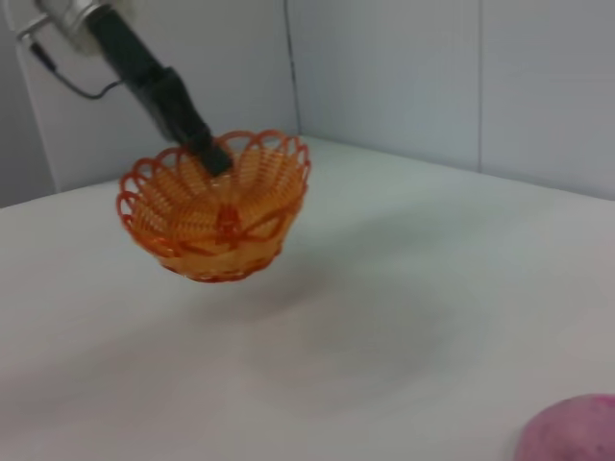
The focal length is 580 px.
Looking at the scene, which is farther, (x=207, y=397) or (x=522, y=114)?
(x=522, y=114)

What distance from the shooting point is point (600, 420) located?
0.21 meters

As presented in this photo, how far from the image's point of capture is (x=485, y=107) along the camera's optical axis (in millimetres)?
643

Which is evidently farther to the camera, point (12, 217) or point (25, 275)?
point (12, 217)

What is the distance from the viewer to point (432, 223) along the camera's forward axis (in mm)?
537

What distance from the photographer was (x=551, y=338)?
0.34 meters

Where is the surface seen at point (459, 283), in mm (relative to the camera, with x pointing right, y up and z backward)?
(105, -38, -421)

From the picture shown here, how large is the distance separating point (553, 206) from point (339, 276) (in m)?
0.22

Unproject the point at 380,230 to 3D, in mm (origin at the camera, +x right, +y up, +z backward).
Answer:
(61, 2, -538)

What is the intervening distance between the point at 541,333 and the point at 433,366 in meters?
0.07

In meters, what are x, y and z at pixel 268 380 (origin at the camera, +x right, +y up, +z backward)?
(-0.026, -0.087, -0.338)

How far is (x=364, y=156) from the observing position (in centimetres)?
80.6

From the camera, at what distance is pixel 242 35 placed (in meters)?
0.90

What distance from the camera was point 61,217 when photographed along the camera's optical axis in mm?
697

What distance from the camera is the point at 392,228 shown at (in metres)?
0.54

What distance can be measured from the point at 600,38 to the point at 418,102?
0.822ft

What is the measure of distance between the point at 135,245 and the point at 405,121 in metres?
0.38

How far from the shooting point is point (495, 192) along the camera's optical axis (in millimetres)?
597

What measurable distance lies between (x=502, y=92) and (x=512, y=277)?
272 mm

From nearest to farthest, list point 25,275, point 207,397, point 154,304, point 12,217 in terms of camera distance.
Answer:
point 207,397
point 154,304
point 25,275
point 12,217

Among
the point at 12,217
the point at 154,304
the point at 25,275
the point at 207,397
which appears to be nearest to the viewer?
the point at 207,397

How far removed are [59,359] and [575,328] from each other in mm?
329

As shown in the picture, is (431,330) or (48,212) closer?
(431,330)
